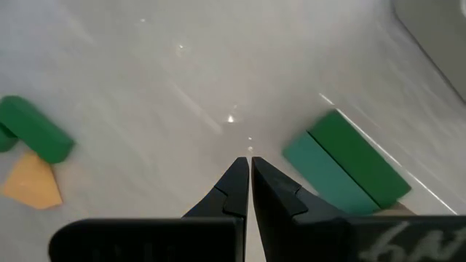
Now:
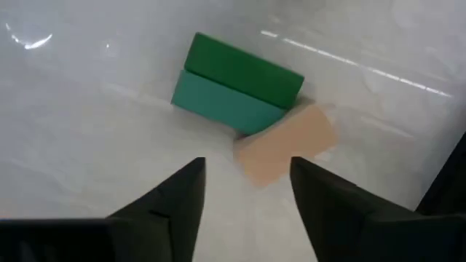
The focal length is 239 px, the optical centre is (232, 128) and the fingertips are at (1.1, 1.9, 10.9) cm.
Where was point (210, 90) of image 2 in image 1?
[320, 159]
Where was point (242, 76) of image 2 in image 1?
[354, 161]
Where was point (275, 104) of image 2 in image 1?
[372, 198]
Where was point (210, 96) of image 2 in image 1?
[318, 164]
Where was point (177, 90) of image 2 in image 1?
[290, 145]
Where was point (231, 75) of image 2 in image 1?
[344, 156]
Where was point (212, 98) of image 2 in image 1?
[318, 166]
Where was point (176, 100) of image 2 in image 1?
[286, 153]
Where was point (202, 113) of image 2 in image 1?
[303, 173]
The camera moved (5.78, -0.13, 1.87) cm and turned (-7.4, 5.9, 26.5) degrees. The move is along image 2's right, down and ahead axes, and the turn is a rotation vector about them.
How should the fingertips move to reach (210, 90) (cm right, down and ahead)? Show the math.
Match in image 1: (320, 159)
Lens distortion: small
Without the rotation = (320, 159) rotated by (7.4, -5.9, -26.5) degrees = (291, 93)
Parallax in x = 291 - 210 = 81 px
Pixels from centre = 291 - 232 = 59 px
Depth = (focal length × move right - pixels from centre × move ahead) / parallax = (239 × 5.78 - 59 × 1.87) / 81 = (1381.42 - 110.33) / 81 = 1271.09 / 81 = 15.7 cm
Right of the camera = (x - centre x) × depth / focal length = (210 - 232) × 15.7 / 239 = -1.4 cm
Down from the camera = (y - centre y) × depth / focal length = (90 - 128) × 15.7 / 239 = -2.5 cm
From the fingertips = (right, down, depth) - fingertips = (-1.4, -2.5, 15.7) - (1.1, 1.9, 10.9) = (-2.5, -4.4, 4.8) cm
If I closed now, would that point be between the fingertips? no
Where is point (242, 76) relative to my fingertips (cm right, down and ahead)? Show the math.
Match in image 1: (354, 161)
Lens distortion: small
Without the rotation = (354, 161) rotated by (7.4, -5.9, -26.5) degrees = (321, 80)
Parallax in x = 321 - 242 = 79 px
Pixels from centre = 321 - 232 = 89 px
Depth = (focal length × move right - pixels from centre × move ahead) / parallax = (239 × 5.78 - 89 × 1.87) / 79 = (1381.42 - 166.43) / 79 = 1214.99 / 79 = 15.4 cm
Right of the camera = (x - centre x) × depth / focal length = (242 - 232) × 15.4 / 239 = 0.6 cm
Down from the camera = (y - centre y) × depth / focal length = (76 - 128) × 15.4 / 239 = -3.4 cm
From the fingertips = (right, down, depth) - fingertips = (0.6, -3.4, 15.4) - (1.1, 1.9, 10.9) = (-0.5, -5.3, 4.5) cm
If I closed now, would that point be between the fingertips? no
